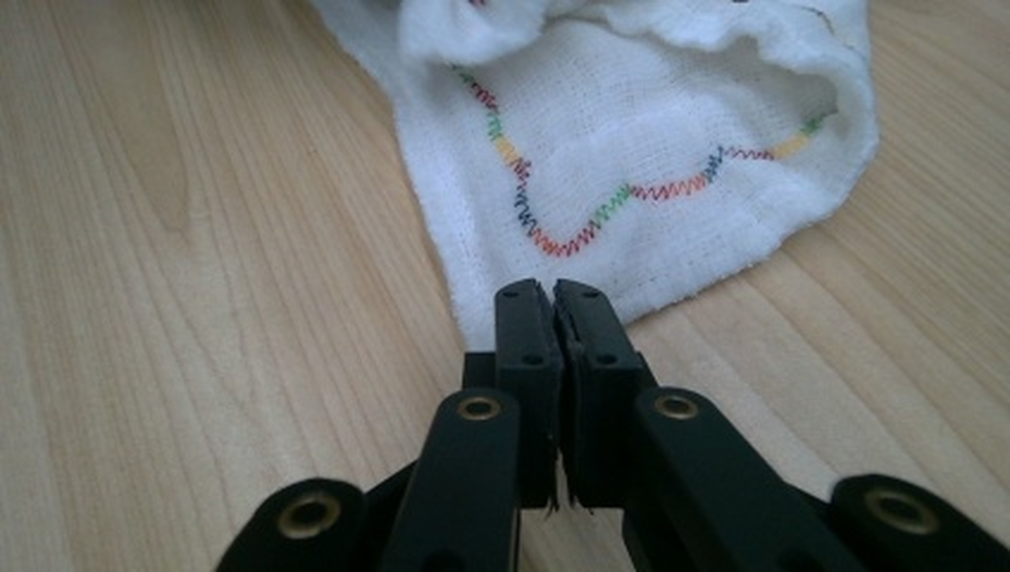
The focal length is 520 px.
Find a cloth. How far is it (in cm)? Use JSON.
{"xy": [637, 134], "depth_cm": 14.0}
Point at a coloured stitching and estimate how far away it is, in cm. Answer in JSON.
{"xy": [675, 189], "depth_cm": 13.5}
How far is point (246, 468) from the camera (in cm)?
10.6
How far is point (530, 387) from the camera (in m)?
0.072
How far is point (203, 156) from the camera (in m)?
0.141
